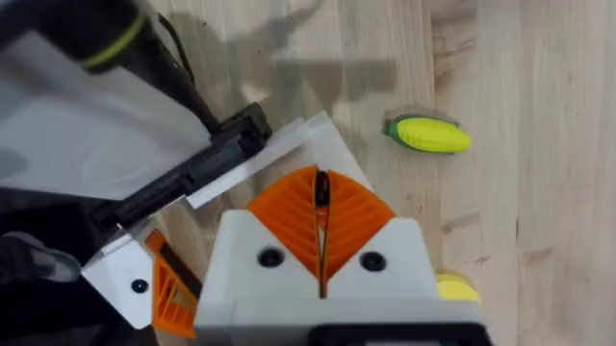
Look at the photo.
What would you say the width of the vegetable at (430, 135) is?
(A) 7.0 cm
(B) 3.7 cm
B
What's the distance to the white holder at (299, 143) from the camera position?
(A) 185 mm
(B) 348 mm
A
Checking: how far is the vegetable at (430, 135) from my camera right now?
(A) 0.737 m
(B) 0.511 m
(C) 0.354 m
C
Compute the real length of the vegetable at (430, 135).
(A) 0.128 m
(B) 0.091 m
B
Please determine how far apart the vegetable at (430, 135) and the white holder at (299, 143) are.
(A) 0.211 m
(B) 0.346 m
A
